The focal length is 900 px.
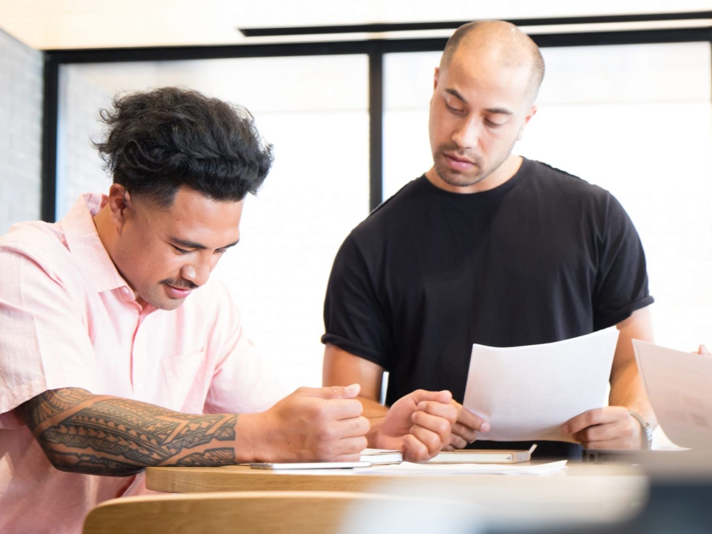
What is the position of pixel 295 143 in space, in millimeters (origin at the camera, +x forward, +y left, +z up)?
(4527, 305, 622)

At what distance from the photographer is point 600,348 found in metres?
1.39

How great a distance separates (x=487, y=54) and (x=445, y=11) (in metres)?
2.29

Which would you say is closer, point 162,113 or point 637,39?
point 162,113

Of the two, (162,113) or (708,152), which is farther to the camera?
(708,152)

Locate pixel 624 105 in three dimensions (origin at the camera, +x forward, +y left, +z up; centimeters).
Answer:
(437, -130, 78)

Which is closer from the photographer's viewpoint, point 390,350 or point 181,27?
point 390,350

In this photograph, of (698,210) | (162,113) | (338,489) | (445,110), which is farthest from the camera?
(698,210)

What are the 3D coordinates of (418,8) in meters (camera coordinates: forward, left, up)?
(4.06, -0.28, 1.16)

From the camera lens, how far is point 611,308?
6.44 feet

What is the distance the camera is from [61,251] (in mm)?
1507

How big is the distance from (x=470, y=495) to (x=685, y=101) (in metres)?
4.26

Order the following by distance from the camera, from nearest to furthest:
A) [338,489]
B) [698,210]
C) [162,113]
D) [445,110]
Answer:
1. [338,489]
2. [162,113]
3. [445,110]
4. [698,210]

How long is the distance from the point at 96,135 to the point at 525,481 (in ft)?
3.92

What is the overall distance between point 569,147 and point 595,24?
1.89ft

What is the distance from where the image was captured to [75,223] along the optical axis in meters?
1.58

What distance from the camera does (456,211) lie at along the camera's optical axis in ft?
6.63

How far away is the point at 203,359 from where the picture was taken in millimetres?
1697

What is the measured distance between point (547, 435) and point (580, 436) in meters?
0.05

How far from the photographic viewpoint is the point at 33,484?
1.41 metres

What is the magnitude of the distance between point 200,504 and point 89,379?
741mm

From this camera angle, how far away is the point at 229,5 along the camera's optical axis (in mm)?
4050

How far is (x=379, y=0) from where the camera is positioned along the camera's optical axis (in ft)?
13.1
